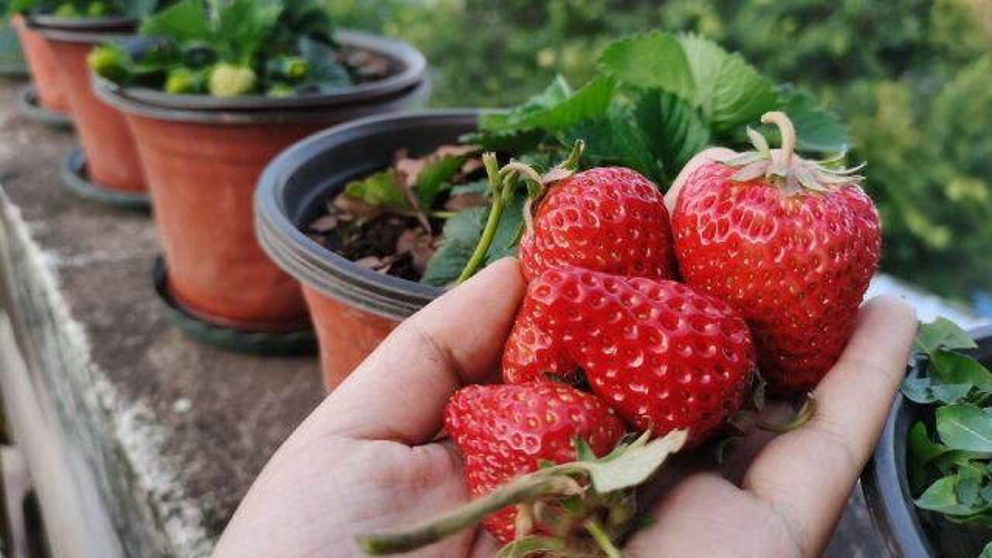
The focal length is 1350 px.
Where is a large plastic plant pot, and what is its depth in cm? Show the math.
Location: (227, 179)
Opposite edges: (171, 293), (344, 33)
Span in pixels = √((344 − 171)² + (293 − 33)²) = 312 px
Actual span ≈ 23.3 cm
Distance = focal length × actual span / span in pixels = 1350 × 23.3 / 312 = 100.8 cm
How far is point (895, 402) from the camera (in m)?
0.67
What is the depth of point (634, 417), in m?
0.64
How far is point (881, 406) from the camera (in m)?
0.66
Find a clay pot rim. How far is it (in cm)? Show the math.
Location: (272, 106)
Opposite edges: (104, 99), (427, 65)
Span in pixels = √((427 − 104)² + (99 − 65)²) = 325 px
Actual span ≈ 23.6 cm
Distance = focal length × actual span / span in pixels = 1350 × 23.6 / 325 = 98.0 cm
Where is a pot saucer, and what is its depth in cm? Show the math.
Location: (228, 332)
Opposite edges: (155, 292), (313, 354)
Span in pixels = √((313 − 155)² + (354 − 292)²) = 170 px
Actual span ≈ 13.0 cm
Distance = focal length × actual span / span in pixels = 1350 × 13.0 / 170 = 103.2 cm
